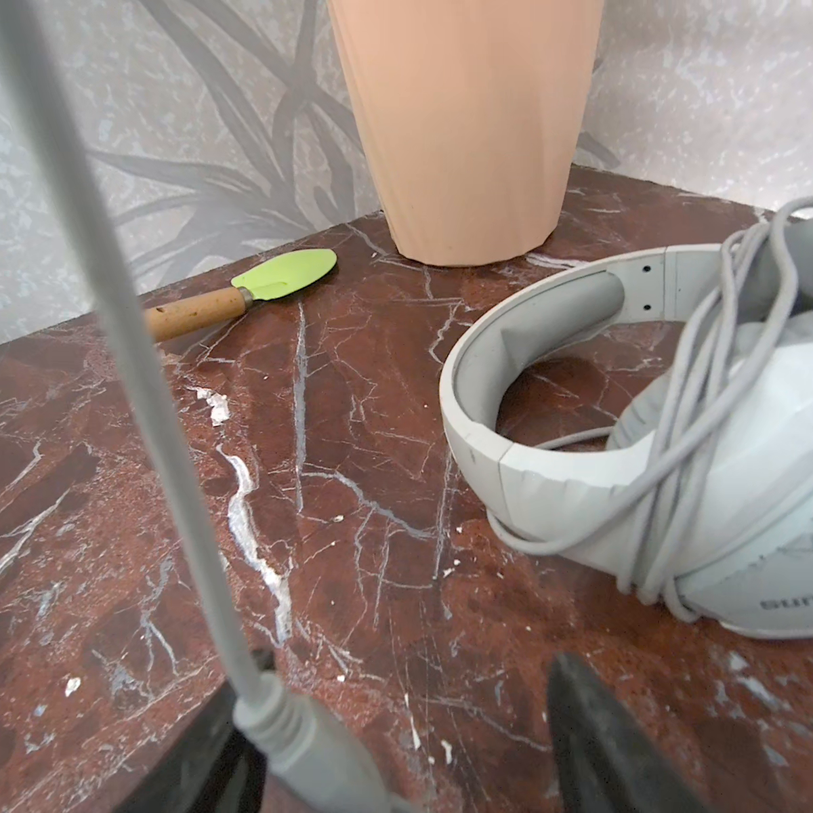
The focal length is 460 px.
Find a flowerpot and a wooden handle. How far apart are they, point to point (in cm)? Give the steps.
Flowerpot: at (464, 74), depth ≈ 28.5 cm
Wooden handle: at (188, 314), depth ≈ 34.0 cm
Gap across the image ≈ 23.6 cm
Depth gap = 34.0 - 28.5 = 5.5 cm
Distance = √(gap across the image² + depth gap²) = √(23.6² + 5.5²) = 24.2 cm
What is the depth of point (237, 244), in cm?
54.1
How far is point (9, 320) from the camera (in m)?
0.470
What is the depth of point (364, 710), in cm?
16.1
